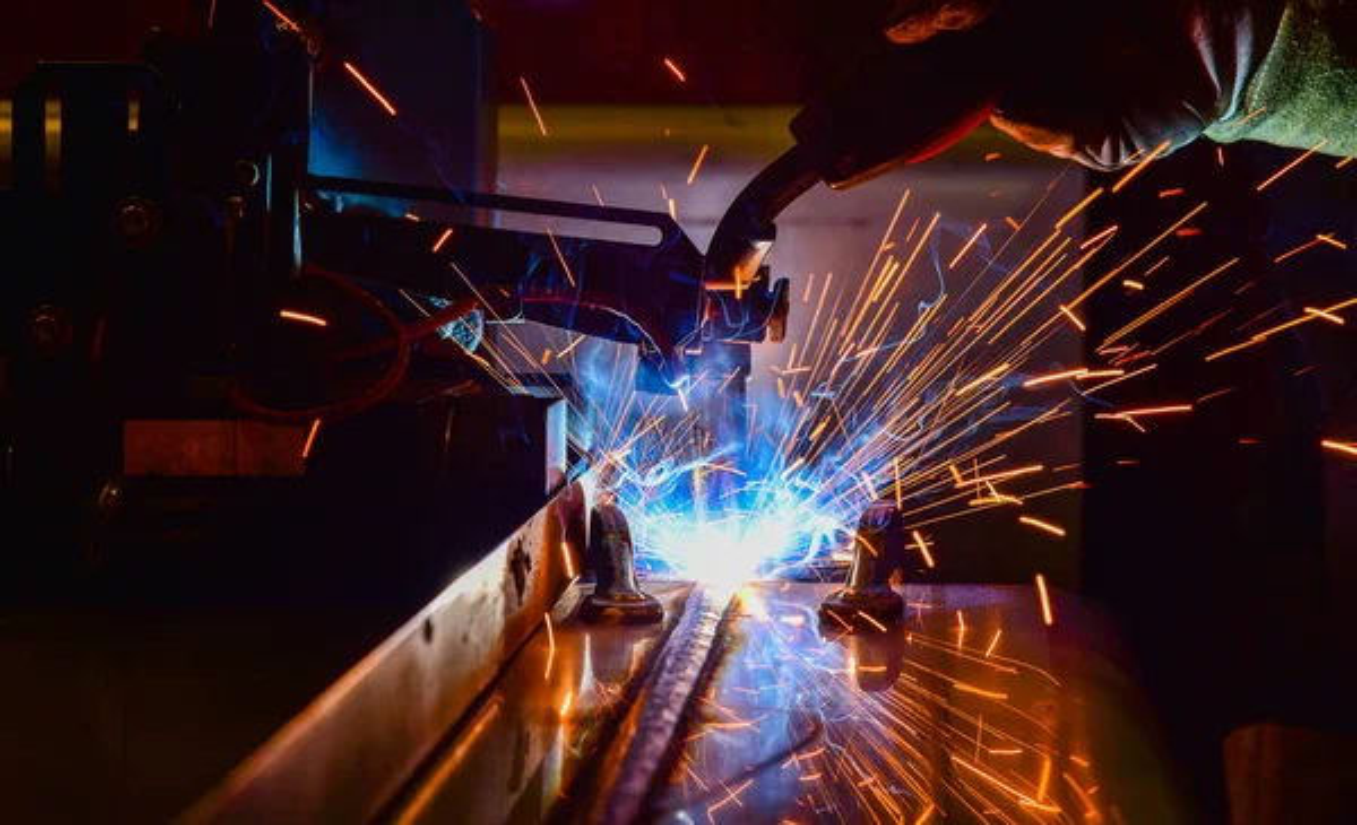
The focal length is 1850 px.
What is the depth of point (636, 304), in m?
1.277
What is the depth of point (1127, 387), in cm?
172.7
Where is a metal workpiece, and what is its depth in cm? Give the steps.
Position in the image: (869, 575)
Endpoints: (851, 629), (892, 502)
Size in pixels = √((892 - 851)² + (629 - 502)²) = 133 px
Actual size ≈ 9.5 cm
Distance from the camera = focal length · actual size / size in pixels = 1850 · 9.5 / 133 = 132.1 cm
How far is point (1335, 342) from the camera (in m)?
1.683
